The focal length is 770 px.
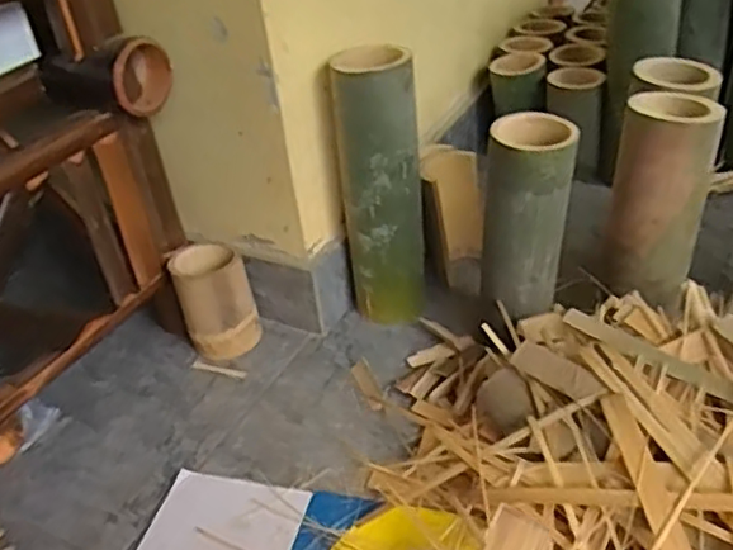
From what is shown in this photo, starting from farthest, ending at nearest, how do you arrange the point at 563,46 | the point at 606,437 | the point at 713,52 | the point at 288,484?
the point at 563,46 → the point at 713,52 → the point at 288,484 → the point at 606,437

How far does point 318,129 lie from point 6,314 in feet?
1.259

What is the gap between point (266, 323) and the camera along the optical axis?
3.283 ft

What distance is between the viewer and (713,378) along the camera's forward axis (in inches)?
27.38

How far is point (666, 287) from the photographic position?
0.826 metres

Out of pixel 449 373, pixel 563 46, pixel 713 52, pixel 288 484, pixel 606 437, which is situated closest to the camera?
pixel 606 437

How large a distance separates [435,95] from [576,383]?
0.617 metres

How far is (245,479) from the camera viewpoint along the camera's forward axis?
0.785 meters

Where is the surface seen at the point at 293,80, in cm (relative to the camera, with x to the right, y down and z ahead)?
(-7.8, -20.9, 82.6)

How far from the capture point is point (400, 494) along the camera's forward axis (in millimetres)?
741

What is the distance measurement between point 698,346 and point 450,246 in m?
0.378

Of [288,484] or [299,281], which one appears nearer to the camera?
[288,484]

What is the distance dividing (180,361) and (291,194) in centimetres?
25.9

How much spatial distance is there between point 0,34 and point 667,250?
71.2 centimetres

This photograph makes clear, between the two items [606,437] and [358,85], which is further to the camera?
[358,85]

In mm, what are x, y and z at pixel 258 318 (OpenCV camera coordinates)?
(-138, 56, 977)

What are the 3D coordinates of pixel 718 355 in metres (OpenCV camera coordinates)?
(0.329, 0.075, 0.718)

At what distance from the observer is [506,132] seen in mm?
756

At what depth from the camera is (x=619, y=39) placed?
42.17 inches

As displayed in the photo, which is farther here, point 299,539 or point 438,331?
point 438,331

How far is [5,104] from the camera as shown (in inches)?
31.62

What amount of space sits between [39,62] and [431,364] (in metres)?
0.542

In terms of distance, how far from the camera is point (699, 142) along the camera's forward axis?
2.451ft
